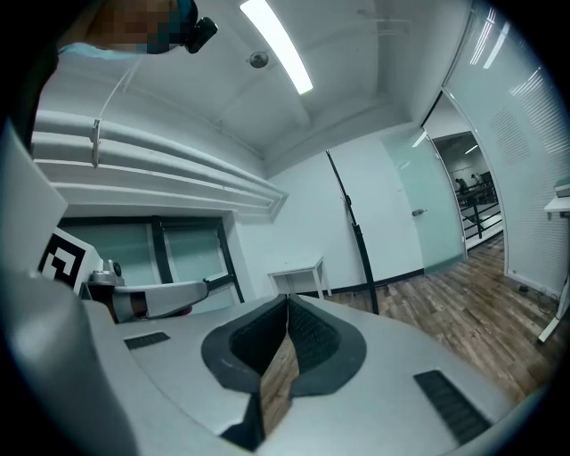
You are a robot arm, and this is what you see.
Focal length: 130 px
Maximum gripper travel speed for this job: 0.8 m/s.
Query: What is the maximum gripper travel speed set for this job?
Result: 0.8 m/s
Query: Farther one, the dark post seen at (363,254) or point (327,289)? Reply in plain English.
Result: Point (327,289), by depth.
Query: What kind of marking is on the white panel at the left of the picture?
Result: It has a black and white square marker pattern, like a printed tag.
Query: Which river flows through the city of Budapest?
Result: The Danube flows through Budapest.
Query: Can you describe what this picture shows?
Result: A wide-angle view from a gripper shows a bright room with a wood-look floor, a small white table, a tall thin stand, and an open doorway on the right, with part of a person at the top left.
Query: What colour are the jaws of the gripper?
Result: The gripper jaws are black.
Query: Give me the range from the camera to point (170,256). (Unit: cm) Reply in plain English.
Result: Looks like 125 centimeters.
